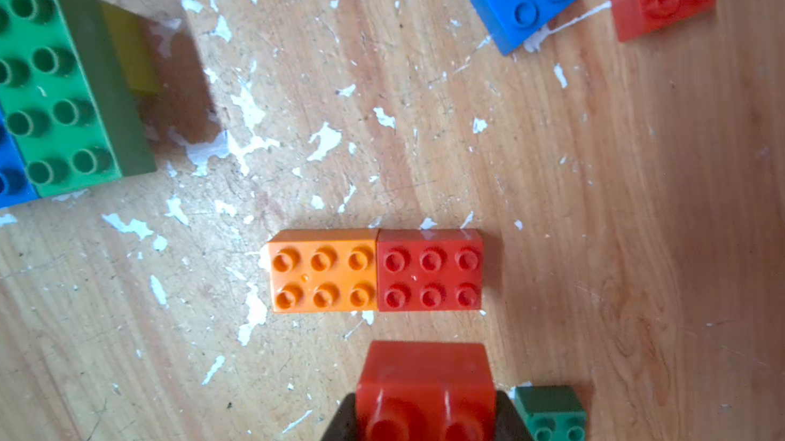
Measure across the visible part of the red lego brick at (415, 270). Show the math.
True size ≈ 4.8 cm
Endpoints: (377, 270), (481, 270)
Size in pixels = 481 - 377 = 104 px
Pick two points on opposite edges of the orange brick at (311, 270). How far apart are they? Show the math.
True size ≈ 4.6 cm
Endpoints: (270, 271), (376, 270)
Size in pixels = √((376 - 270)² + (271 - 270)²) = 106 px
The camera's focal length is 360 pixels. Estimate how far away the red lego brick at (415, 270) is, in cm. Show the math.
Depth = focal length × true size / size in pixels = 360 × 4.8 / 104 = 16.6 cm
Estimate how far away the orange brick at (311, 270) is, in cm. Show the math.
Depth = focal length × true size / size in pixels = 360 × 4.6 / 106 = 15.6 cm
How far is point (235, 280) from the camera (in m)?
0.182
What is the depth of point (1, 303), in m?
0.178
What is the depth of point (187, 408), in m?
0.192
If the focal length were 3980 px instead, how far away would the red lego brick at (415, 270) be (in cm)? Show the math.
Depth = focal length × true size / size in pixels = 3980 × 4.8 / 104 = 183.7 cm
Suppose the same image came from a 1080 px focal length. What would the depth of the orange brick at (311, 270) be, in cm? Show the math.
Depth = focal length × true size / size in pixels = 1080 × 4.6 / 106 = 46.9 cm
